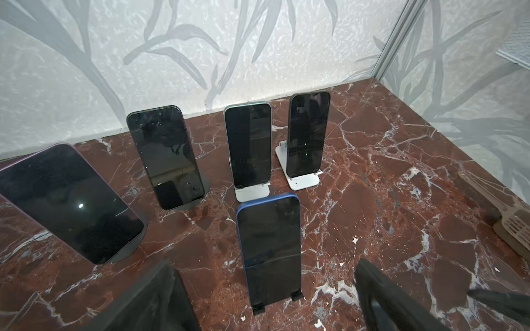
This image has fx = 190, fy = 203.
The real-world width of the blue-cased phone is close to 7.1 cm.
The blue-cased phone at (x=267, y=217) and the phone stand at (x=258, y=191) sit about 16.7 cm from each other.
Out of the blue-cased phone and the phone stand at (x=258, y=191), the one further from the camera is the phone stand.
